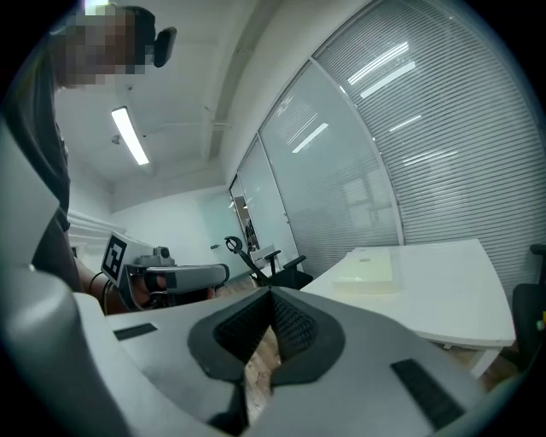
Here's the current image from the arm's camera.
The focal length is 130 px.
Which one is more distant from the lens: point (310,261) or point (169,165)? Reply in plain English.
Point (169,165), I'd say.

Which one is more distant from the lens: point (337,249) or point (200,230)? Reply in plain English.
Point (200,230), I'd say.

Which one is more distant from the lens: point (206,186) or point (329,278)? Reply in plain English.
Point (206,186), I'd say.

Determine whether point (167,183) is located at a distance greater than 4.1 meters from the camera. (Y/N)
N

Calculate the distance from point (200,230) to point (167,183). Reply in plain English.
Just about 1.40 meters.

